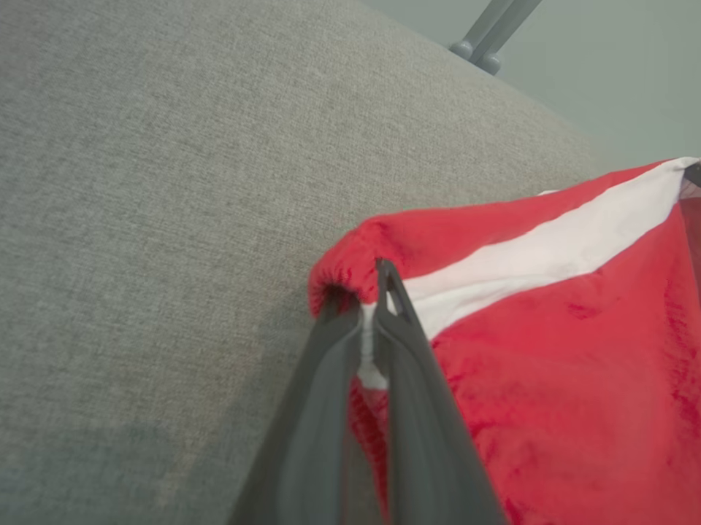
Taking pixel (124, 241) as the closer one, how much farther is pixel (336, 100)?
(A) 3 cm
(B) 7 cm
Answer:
(B)
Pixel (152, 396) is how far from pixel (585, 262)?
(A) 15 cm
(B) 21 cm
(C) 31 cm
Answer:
(B)
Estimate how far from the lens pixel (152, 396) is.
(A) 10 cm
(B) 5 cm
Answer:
(A)
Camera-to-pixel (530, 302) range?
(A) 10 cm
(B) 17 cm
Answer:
(B)
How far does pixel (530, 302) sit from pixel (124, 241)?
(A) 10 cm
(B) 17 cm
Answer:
(B)
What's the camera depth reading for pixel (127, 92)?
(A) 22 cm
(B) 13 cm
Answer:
(B)
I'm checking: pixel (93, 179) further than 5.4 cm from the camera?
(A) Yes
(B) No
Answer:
(A)
